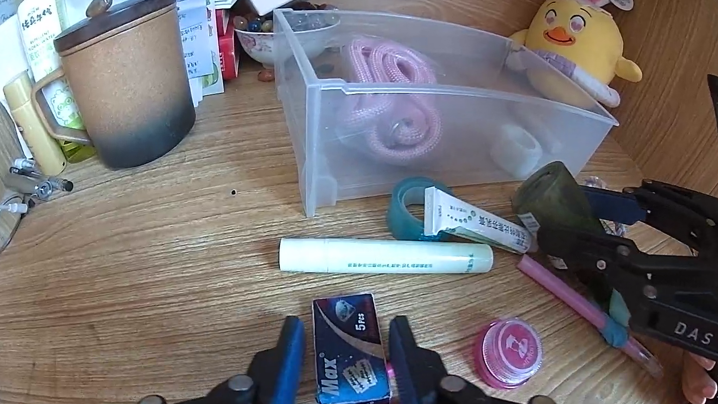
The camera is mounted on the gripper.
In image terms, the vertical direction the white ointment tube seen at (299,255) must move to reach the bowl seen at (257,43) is up.
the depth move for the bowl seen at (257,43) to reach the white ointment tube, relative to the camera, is closer
